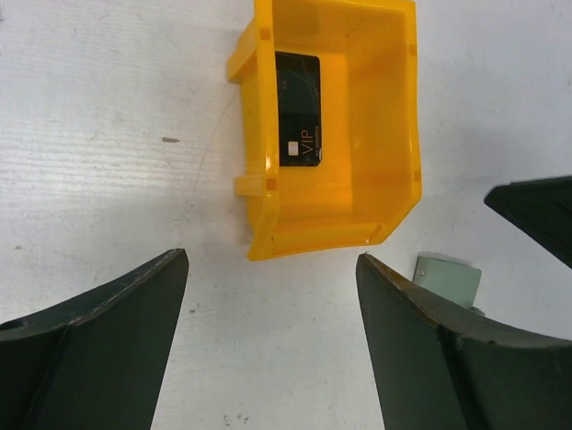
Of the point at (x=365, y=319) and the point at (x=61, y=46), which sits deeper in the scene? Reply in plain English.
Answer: The more distant is the point at (x=61, y=46).
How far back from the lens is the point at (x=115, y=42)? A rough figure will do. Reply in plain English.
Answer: The depth is 251 mm.
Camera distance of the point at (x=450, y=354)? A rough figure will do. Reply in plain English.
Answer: Roughly 66 mm.
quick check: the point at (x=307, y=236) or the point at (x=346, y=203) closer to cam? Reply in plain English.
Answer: It's the point at (x=307, y=236).
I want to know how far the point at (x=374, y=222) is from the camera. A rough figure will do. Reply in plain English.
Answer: I'd say 292 mm.
